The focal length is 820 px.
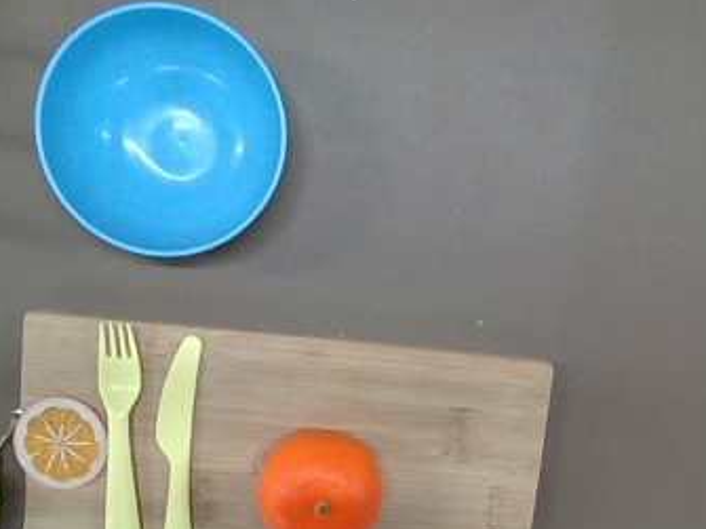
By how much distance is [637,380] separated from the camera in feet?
1.741

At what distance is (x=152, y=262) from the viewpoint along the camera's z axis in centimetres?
52.3

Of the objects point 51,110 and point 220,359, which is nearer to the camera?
point 51,110

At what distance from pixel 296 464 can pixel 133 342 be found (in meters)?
0.127

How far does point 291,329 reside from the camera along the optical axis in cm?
52.6

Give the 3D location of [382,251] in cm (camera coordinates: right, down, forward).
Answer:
(1.9, -0.7, 52.5)

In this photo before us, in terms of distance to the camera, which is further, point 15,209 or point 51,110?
point 15,209

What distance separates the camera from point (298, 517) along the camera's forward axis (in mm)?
460

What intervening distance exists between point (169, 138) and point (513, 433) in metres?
0.280

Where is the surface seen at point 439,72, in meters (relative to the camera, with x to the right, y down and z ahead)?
(0.054, -0.117, 0.521)

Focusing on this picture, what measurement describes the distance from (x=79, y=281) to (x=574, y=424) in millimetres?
333

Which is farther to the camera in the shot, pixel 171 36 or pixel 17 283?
pixel 17 283

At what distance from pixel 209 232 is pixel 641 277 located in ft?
0.907

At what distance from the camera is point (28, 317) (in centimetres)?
51.0

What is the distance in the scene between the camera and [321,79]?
520 mm

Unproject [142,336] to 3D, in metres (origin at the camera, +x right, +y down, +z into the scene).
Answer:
(-0.129, 0.045, 0.509)

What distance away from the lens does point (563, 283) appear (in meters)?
0.527

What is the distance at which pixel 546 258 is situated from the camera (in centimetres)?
52.7

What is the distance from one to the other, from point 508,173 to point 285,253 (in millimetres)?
150

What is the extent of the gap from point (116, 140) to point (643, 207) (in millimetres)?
329

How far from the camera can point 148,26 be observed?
47.3 cm
